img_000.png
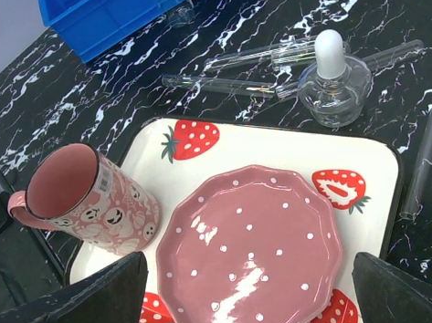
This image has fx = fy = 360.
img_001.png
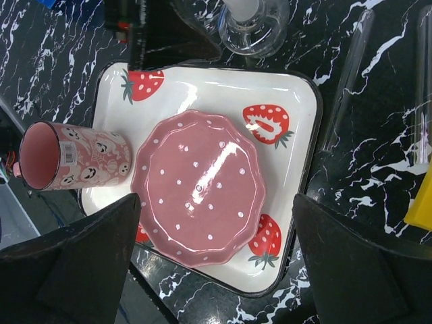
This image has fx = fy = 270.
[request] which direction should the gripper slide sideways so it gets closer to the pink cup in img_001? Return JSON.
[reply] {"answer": "left"}
